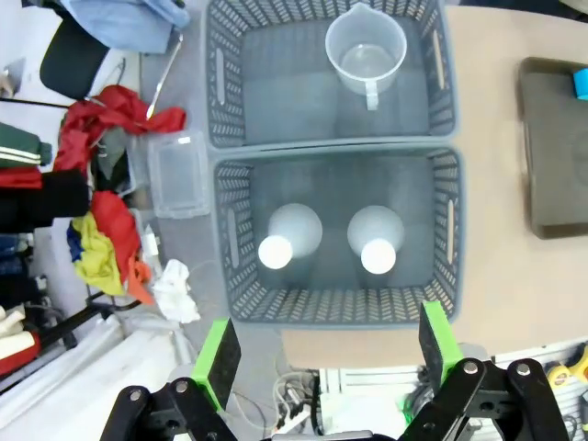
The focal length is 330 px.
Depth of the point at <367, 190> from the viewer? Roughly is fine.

19 inches

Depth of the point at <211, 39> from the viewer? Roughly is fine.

15 inches

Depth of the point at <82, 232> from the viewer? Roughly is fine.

54 inches

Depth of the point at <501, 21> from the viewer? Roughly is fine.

16 inches

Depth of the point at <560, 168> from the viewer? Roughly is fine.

16 inches

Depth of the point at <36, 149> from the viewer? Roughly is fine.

32 inches

